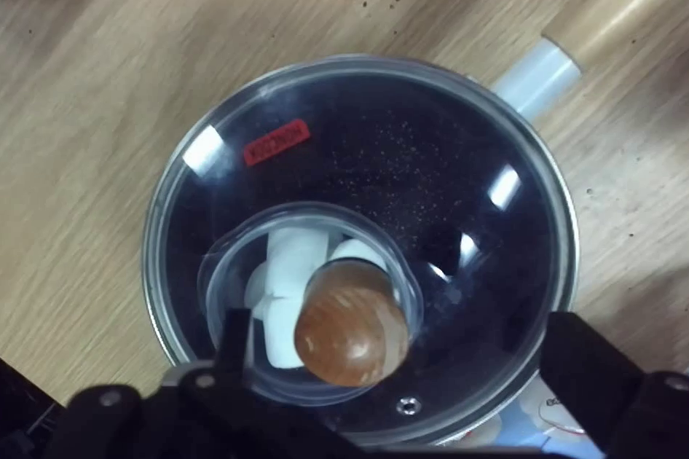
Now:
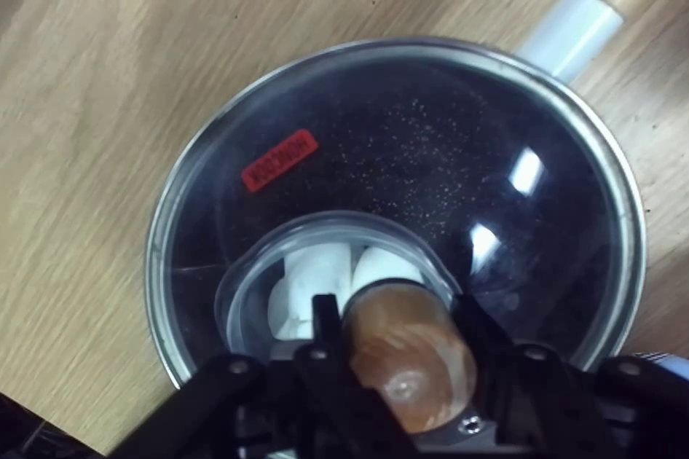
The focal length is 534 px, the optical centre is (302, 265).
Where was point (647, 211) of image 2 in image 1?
[628, 235]
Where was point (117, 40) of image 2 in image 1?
[165, 49]
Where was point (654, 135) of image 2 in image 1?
[638, 166]
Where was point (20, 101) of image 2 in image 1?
[71, 97]
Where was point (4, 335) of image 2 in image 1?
[26, 314]
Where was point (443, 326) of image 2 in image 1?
moved
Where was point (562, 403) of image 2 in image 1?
on the gripper
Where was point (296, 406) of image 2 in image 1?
on the gripper
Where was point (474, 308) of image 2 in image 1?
moved
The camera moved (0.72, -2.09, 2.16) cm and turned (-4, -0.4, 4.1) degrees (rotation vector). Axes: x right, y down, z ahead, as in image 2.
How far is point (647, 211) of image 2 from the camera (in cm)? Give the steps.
Match in image 1: (628, 235)
Lens distortion: small
With the camera's turn undone = (628, 235) rotated by (4, 0.4, -4.1) degrees = (631, 173)
Shift in y = 173 − 211 = -38 px
Pixels from centre = 173 − 265 = -92 px
Depth = (focal length × move down − pixels from centre × move ahead) / shift = (534 × (-2.09) − (-92) × 2.16) / (-38) = (-1116.06 − (-198.72)) / (-38) = -917.34 / (-38) = 24.1 cm
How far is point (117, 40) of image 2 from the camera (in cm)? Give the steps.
Match in image 1: (165, 49)
Lens distortion: small
With the camera's turn undone = (165, 49) rotated by (4, 0.4, -4.1) degrees = (148, 15)
Shift in x = 148 − 117 = 31 px
Pixels from centre = 148 − 302 = -154 px
Depth = (focal length × move right − pixels from centre × move ahead) / shift = (534 × 0.72 − (-154) × 2.16) / 31 = (384.48 − (-332.64)) / 31 = 717.12 / 31 = 23.1 cm
